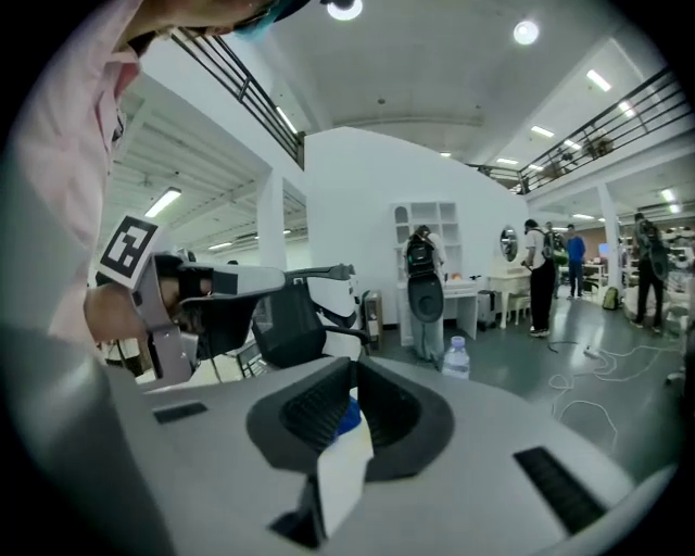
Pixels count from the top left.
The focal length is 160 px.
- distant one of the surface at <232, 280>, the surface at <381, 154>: surface at <381, 154>
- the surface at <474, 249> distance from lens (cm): 211
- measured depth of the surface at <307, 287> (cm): 114
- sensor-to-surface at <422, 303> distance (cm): 133
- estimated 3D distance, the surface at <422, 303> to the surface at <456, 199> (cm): 184
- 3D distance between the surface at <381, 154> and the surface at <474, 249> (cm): 204
